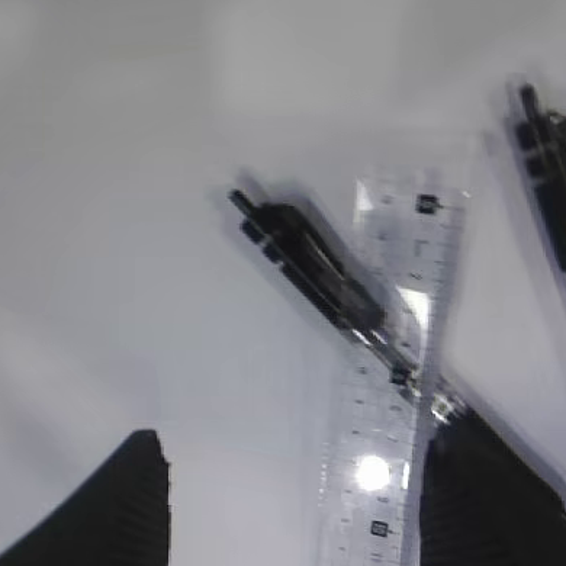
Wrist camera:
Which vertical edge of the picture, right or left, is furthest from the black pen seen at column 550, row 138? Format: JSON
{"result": "left"}
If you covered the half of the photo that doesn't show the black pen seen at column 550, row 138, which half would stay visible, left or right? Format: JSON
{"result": "right"}
